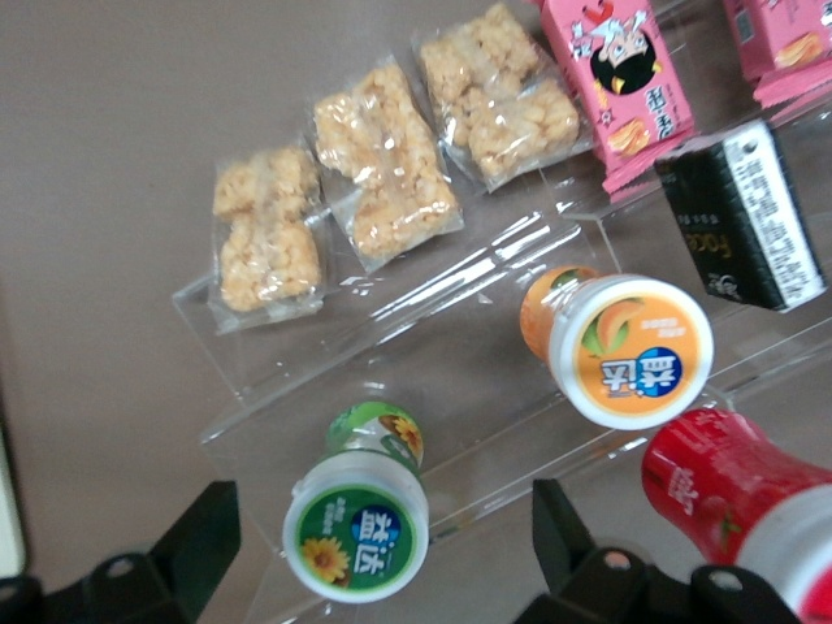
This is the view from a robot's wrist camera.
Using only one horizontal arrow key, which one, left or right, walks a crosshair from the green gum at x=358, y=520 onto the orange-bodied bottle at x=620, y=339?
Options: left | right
right

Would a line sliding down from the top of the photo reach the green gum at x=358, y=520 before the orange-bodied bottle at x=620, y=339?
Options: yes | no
no

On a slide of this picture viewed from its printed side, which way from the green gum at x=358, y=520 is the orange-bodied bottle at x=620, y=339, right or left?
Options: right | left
right

